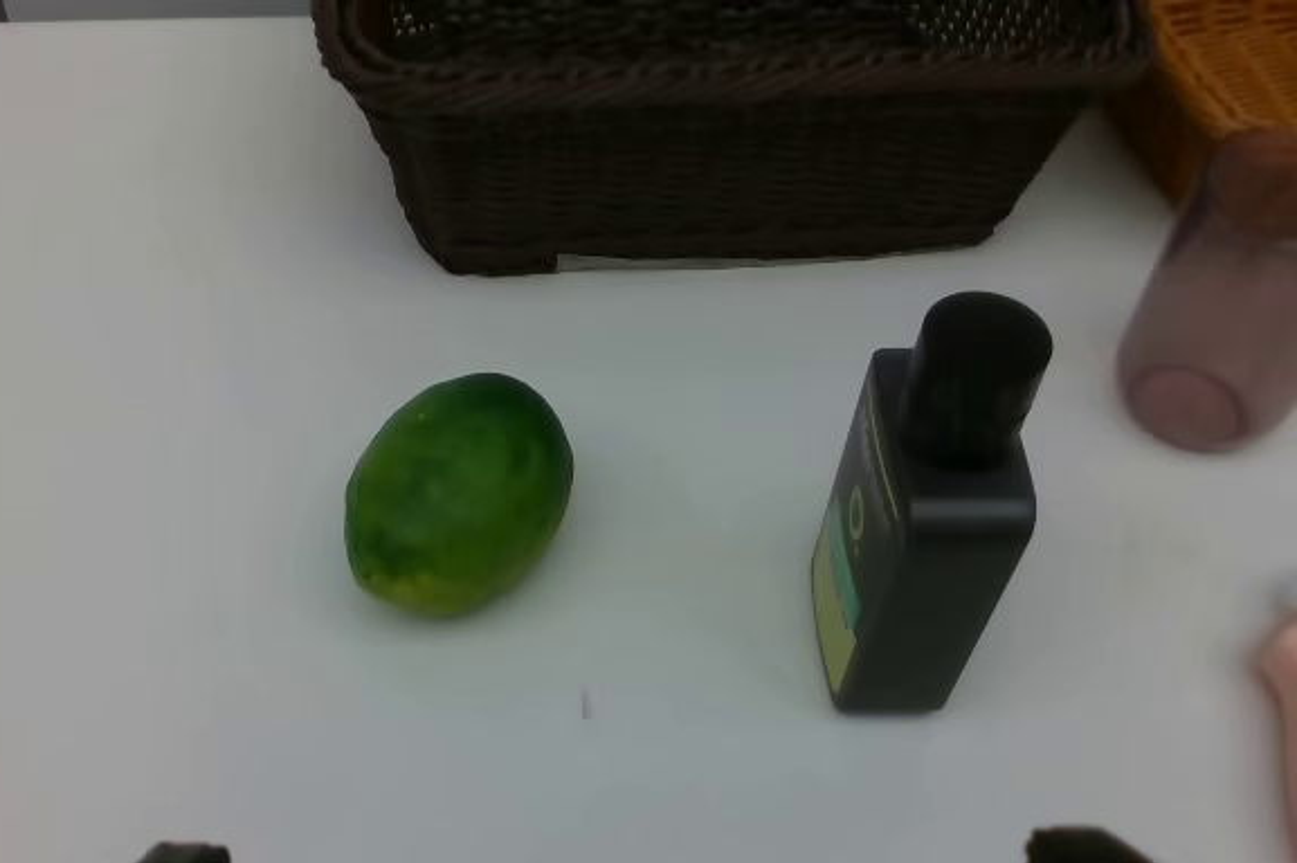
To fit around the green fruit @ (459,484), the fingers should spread 6.1 cm.
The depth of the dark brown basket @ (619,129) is 46.2 cm.
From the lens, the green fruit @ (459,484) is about 39.3 cm away.
